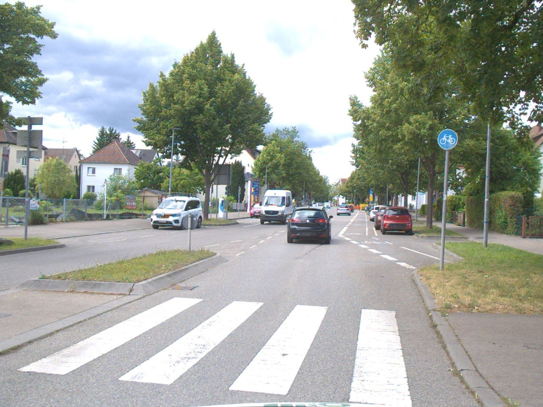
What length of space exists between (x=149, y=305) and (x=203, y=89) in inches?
1172

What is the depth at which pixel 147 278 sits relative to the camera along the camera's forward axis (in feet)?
32.9

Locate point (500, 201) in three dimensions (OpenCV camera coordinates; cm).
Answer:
(1212, -8, 2884)

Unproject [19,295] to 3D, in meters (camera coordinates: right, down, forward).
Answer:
(-4.10, 1.42, 8.97)

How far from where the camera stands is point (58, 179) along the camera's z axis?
76.2 meters

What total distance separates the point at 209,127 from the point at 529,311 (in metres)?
30.3

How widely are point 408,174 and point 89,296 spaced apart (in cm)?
4707

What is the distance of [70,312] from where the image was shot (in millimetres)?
7630

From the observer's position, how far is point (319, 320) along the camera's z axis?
7328 mm

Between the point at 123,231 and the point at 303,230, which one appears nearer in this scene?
the point at 303,230

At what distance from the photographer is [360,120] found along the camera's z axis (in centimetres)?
3316

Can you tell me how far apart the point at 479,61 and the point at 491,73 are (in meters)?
0.39

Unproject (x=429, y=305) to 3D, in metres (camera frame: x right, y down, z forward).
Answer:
(2.43, 1.50, 8.43)

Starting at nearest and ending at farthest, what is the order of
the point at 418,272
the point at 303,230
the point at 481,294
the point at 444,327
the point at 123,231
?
the point at 444,327 → the point at 481,294 → the point at 418,272 → the point at 303,230 → the point at 123,231

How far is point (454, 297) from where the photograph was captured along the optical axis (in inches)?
335

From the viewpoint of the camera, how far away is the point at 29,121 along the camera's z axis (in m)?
18.6

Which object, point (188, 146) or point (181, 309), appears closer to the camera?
point (181, 309)

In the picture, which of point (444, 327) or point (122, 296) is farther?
point (122, 296)

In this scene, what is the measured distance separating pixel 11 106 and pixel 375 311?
50.8 feet

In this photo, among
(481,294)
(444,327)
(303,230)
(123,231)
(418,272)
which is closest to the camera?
(444,327)

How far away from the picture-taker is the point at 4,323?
6.89 meters

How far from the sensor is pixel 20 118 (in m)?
18.7

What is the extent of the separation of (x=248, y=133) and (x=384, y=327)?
3394cm
